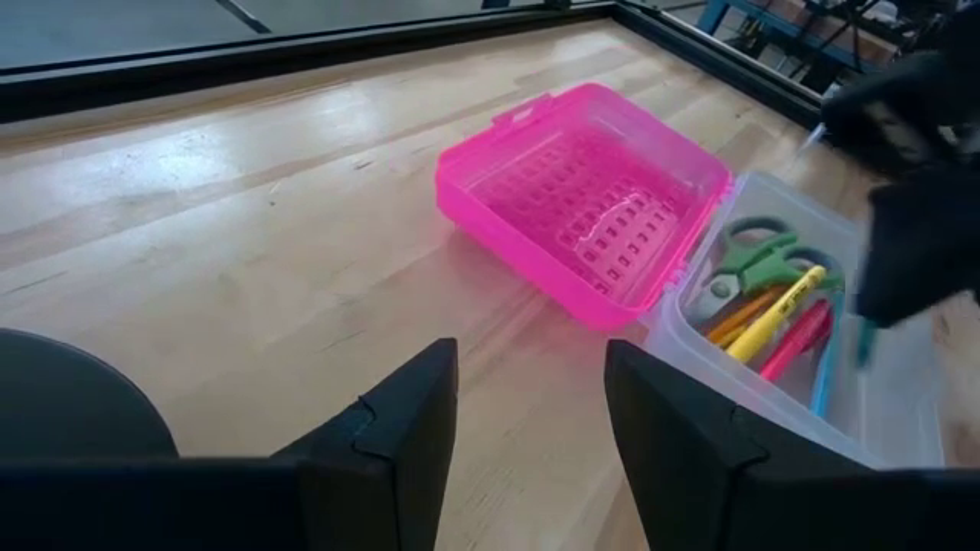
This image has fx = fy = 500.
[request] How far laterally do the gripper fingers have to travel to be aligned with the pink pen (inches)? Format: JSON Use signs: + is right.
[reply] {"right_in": 6.9}
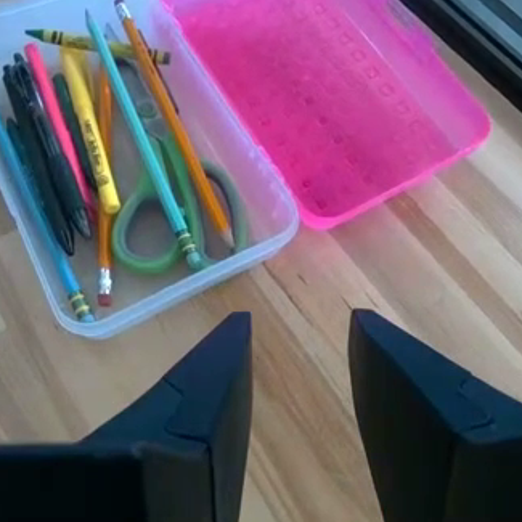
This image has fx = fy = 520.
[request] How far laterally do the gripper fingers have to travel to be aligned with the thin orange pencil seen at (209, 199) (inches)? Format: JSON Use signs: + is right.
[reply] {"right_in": -1.2}
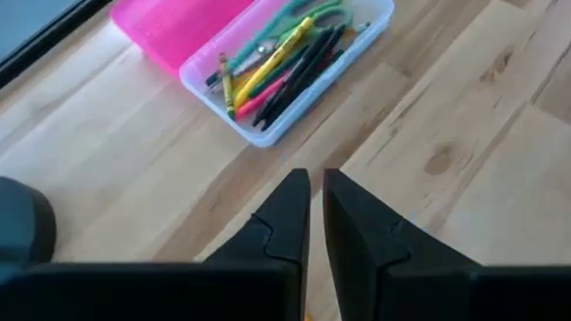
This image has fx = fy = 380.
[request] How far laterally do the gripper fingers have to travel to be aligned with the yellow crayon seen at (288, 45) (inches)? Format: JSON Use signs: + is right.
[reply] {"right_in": -0.3}
